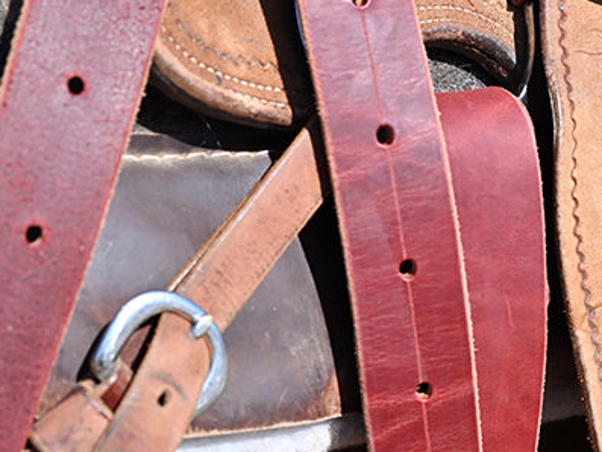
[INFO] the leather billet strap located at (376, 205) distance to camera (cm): 64.3
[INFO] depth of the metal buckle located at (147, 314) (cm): 60.7
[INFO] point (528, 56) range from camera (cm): 72.8
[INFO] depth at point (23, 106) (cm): 58.8
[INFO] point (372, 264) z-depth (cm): 64.5
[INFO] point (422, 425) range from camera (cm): 66.4
